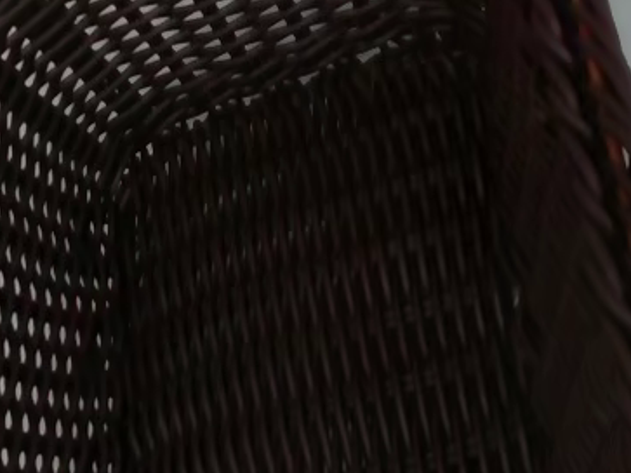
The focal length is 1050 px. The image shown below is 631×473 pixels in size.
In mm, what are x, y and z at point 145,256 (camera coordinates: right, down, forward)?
(-66, 8, 418)

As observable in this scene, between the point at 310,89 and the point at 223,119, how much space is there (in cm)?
3.8

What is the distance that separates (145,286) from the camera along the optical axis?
41.2 centimetres

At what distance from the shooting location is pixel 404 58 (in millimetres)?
406

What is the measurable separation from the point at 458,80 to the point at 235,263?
108mm

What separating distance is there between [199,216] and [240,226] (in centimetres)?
2.0

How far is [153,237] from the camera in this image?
0.420m

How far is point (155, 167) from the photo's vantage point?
432 millimetres

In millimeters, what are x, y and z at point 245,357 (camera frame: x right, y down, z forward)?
(-25, 44, 380)

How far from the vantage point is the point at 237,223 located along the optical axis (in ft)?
1.338

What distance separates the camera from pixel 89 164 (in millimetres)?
422

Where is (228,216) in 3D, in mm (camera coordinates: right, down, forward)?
(-33, -8, 411)

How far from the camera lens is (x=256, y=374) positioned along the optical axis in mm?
376

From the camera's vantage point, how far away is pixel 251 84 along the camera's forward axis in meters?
0.424

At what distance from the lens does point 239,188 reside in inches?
16.33
